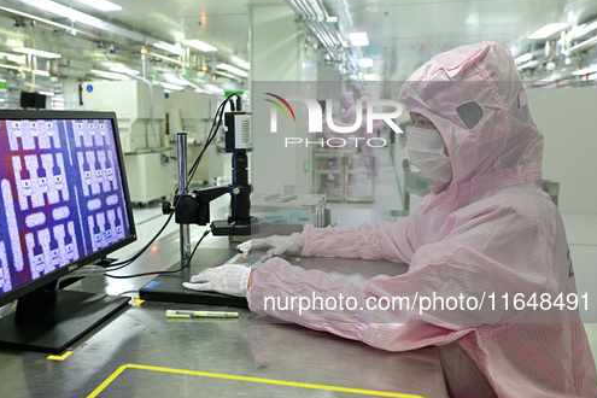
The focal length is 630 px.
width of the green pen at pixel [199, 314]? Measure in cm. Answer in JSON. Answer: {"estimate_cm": 1.3}
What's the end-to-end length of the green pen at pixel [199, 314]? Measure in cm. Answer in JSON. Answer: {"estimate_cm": 13.5}
